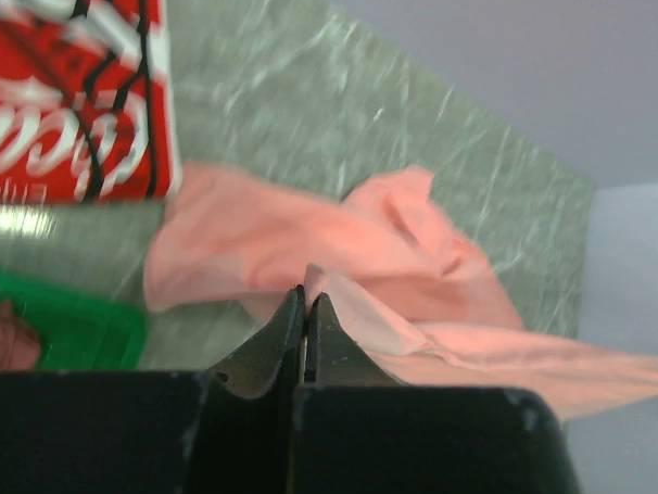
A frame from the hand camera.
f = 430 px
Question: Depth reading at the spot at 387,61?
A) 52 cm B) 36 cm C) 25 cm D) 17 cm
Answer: A

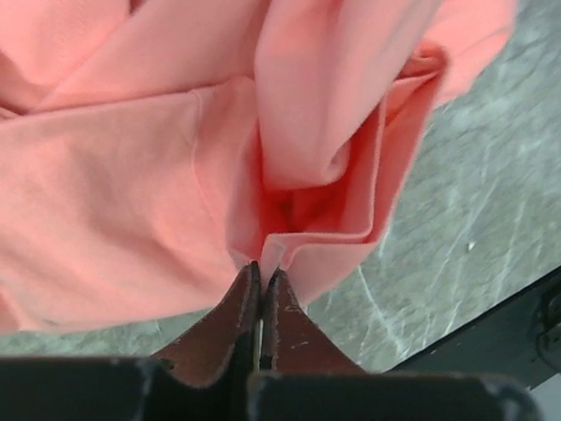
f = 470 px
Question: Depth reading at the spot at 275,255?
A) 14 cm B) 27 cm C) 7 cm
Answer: A

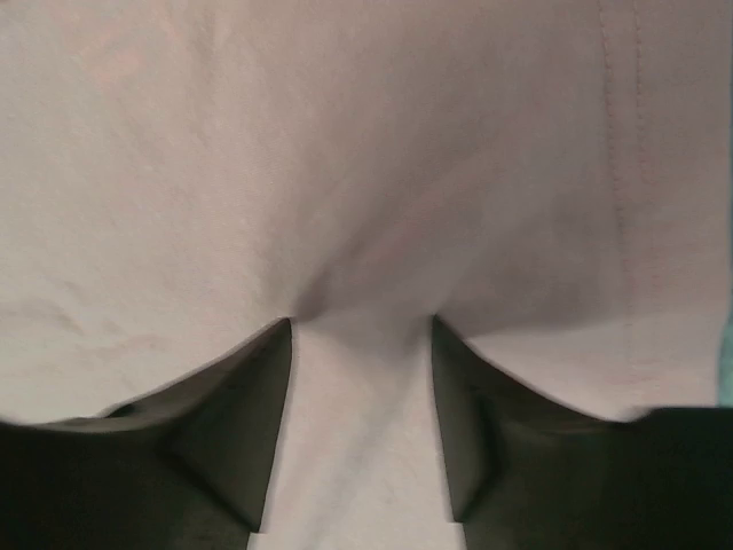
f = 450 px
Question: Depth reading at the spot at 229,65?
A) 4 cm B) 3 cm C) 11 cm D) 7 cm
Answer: C

